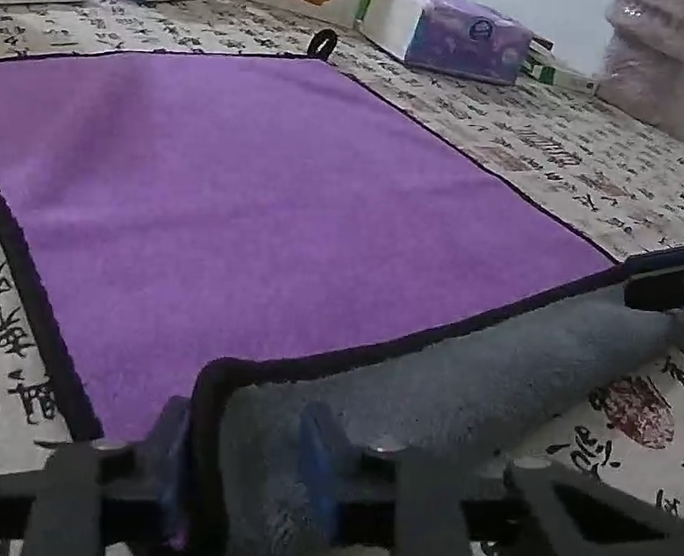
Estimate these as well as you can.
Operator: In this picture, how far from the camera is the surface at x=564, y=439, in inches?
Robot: 8.6 in
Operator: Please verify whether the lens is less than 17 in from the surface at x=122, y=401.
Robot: Yes
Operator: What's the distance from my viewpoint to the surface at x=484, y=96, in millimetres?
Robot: 581 mm
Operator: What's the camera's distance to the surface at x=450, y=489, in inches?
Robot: 3.5 in
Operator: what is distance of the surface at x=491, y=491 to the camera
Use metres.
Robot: 0.092 m
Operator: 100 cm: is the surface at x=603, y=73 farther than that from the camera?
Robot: No
